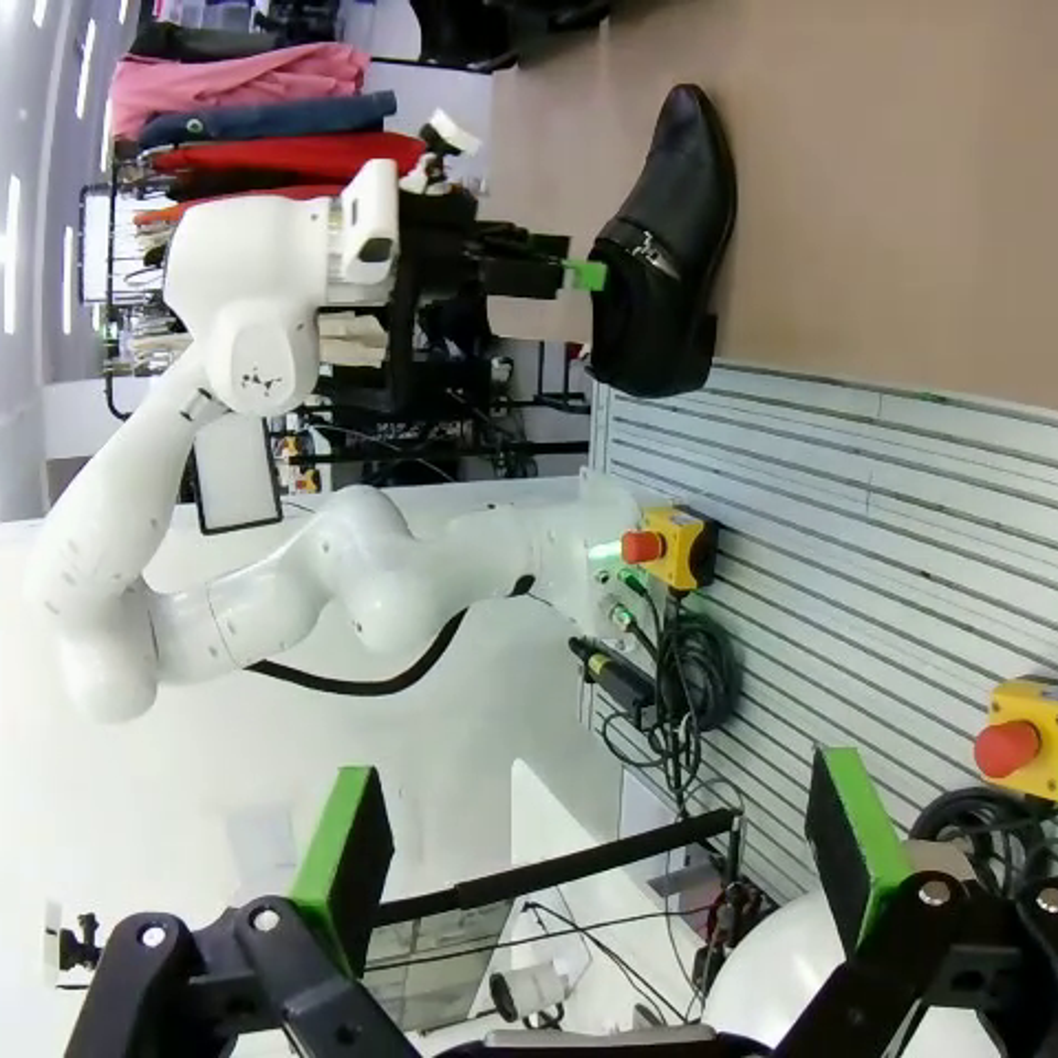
* **the shoe at pixel 666,236_width:** 10 centimeters
* **the ribbed panel at pixel 915,530 depth:** 66 centimeters
* **camera range to the shoe at pixel 666,236:** 61 centimeters
